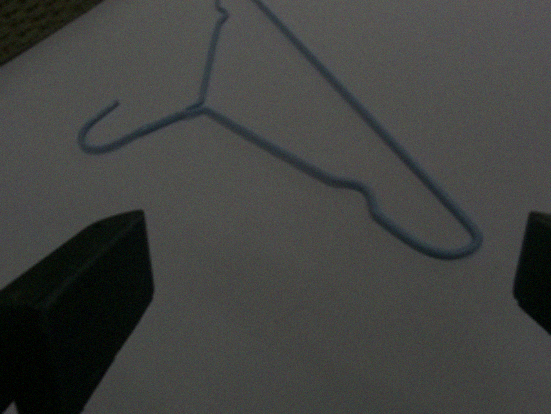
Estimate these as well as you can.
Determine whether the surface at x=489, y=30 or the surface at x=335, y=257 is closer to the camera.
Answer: surface at x=335, y=257
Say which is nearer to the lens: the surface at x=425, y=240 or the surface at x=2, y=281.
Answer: surface at x=425, y=240
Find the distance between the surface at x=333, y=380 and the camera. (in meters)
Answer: 0.168
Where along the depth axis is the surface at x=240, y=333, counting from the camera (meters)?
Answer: 0.189
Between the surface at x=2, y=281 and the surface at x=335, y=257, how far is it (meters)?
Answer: 0.201
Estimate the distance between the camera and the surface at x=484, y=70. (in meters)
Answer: 0.272
